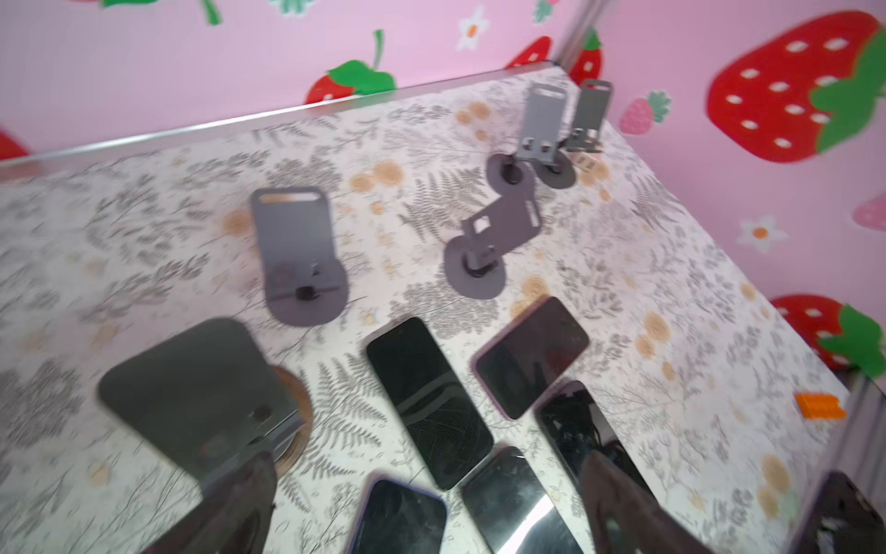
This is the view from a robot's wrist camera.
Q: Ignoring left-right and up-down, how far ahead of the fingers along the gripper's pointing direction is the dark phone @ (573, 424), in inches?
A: 6.8 inches.
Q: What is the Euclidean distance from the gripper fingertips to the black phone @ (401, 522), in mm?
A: 216 millimeters.
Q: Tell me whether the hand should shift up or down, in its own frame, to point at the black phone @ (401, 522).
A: Down.
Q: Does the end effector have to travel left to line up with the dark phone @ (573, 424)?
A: No.
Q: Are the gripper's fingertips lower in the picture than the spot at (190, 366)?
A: Yes.
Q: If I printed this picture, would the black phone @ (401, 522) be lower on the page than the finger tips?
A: Yes.
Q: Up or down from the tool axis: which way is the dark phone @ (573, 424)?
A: Down.
